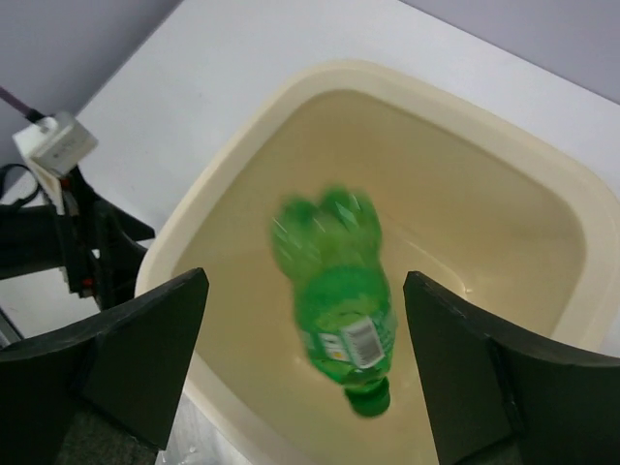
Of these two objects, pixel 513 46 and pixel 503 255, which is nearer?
pixel 503 255

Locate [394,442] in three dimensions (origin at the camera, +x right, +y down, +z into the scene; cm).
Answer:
(7.6, 21.3, 37.7)

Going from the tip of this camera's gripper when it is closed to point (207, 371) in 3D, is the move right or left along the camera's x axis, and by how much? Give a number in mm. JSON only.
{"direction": "left", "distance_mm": 51}

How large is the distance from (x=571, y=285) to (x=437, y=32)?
45.4 cm

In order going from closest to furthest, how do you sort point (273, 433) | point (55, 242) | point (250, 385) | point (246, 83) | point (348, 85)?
point (273, 433), point (348, 85), point (250, 385), point (55, 242), point (246, 83)

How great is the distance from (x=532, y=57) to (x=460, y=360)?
518 mm

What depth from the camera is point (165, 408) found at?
0.370ft

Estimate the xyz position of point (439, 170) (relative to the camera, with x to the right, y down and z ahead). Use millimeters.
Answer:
(82, -40, 257)

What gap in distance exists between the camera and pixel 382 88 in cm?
21.6

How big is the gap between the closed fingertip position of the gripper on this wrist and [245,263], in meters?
0.15

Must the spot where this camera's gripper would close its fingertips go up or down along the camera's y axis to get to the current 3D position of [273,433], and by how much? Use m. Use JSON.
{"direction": "down", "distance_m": 0.079}

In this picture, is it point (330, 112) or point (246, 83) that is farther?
point (246, 83)

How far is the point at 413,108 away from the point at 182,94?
46.0cm

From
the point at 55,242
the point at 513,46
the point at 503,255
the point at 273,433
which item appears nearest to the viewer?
the point at 273,433

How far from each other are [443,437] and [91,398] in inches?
3.42

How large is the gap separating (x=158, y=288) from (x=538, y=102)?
0.51 meters

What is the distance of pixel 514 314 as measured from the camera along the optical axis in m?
0.23

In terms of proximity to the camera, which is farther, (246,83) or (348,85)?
(246,83)

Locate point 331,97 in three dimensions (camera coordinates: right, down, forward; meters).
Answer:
(0.008, -0.078, 0.224)

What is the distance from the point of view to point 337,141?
265mm

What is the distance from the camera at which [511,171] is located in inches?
8.02

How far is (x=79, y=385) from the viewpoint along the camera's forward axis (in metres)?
0.07

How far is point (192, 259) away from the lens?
226 millimetres

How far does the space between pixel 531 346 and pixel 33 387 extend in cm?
9.0

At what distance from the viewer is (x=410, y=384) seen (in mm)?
397

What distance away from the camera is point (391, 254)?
445mm

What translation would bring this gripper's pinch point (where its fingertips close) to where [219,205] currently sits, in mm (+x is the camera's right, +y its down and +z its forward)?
(-53, -33, 75)
